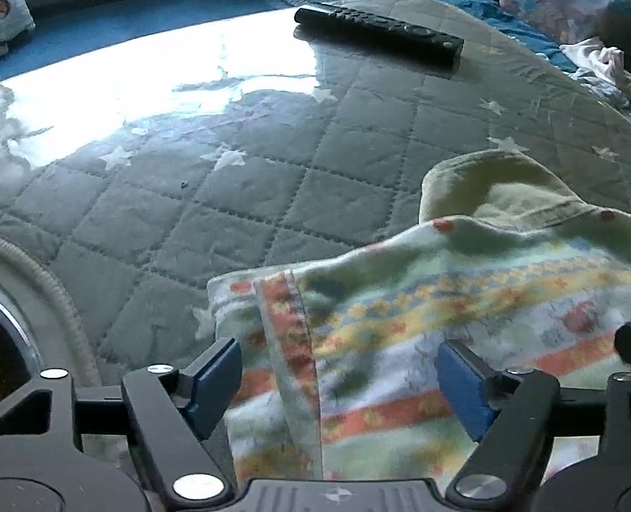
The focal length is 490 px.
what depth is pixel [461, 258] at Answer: 21.4 cm
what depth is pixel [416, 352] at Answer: 18.3 cm
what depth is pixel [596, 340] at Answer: 18.4 cm
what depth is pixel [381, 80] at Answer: 36.9 cm
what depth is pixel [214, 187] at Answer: 27.7 cm
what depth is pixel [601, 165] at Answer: 31.2 cm
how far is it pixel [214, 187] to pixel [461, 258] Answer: 14.6 cm
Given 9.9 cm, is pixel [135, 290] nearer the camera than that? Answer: No
